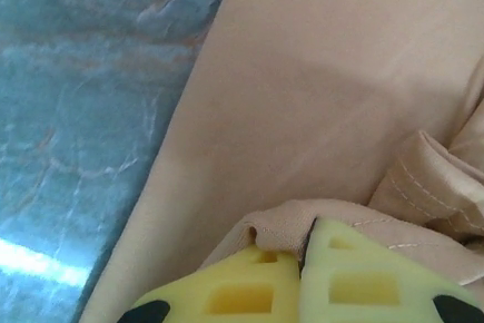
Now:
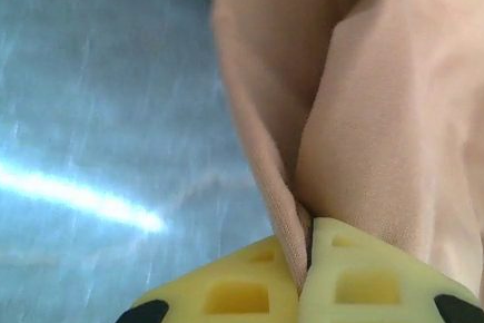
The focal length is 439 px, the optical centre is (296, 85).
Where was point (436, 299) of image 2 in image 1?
on the gripper
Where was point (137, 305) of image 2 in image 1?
on the gripper
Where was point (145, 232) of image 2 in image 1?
out of view
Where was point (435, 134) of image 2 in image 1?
out of view
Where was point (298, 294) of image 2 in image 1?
on the gripper
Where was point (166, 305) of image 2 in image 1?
on the gripper
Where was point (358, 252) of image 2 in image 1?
on the gripper
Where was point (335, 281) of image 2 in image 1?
on the gripper
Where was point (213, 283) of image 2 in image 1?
on the gripper
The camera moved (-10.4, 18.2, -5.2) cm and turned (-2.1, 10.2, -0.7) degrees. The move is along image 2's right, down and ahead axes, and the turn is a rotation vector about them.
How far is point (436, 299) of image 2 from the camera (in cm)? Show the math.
Match in image 1: it moves with the camera, so can't triangulate
Depth: about 6.3 cm
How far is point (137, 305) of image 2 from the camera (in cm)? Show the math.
Match in image 1: it moves with the camera, so can't triangulate
Depth: about 6.3 cm
